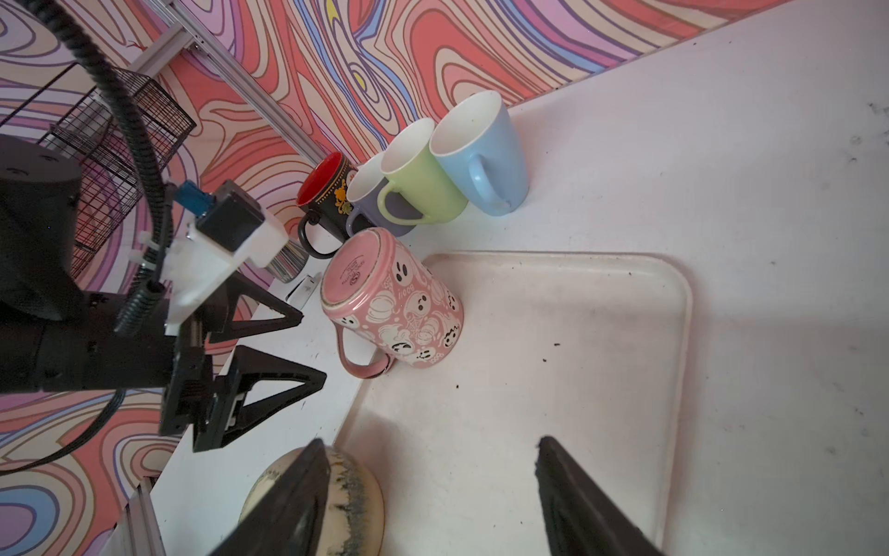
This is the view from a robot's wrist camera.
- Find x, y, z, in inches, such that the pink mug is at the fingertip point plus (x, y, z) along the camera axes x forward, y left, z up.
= [5.8, 1.2, 1.4]
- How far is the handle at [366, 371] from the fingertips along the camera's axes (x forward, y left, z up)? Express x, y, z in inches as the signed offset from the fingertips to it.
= [9.5, 2.5, -1.8]
